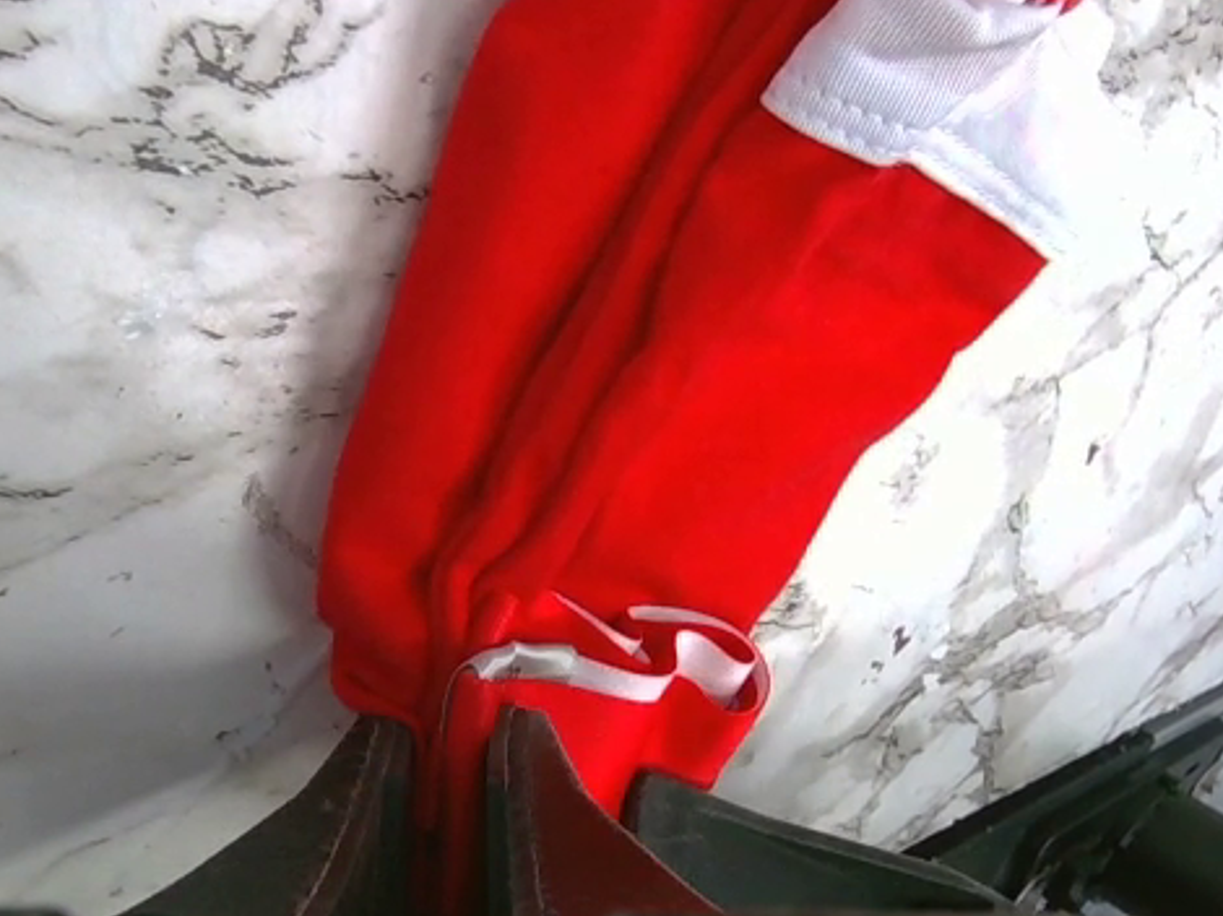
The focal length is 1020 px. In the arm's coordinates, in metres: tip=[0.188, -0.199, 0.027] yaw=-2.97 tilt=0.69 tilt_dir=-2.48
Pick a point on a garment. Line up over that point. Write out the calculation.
Garment: pixel (740, 199)
Spot straight below the gripper: (395, 675)
Error right in the image ≈ 0.046 m
Error up in the image ≈ 0.069 m
Image right, in the arm's axes = (cos(yaw), sin(yaw)) = (cos(-2.97), sin(-2.97)) = (-0.985, -0.171)
Image up, in the arm's axes = (-sin(yaw), cos(yaw)) = (0.171, -0.985)
Move = error right × image right + error up × image up = 0.046 × (-0.985, -0.171) + 0.069 × (0.171, -0.985) = (-0.034, -0.076) m
Target = tip + move = (0.188, -0.199) + (-0.034, -0.076) = (0.154, -0.275) m
Distance to move = √((-0.034)² + (-0.076)²) = 0.083 m
Lined up before the move (within 0.02 m)? 0.083 ≥ 0.02, so no
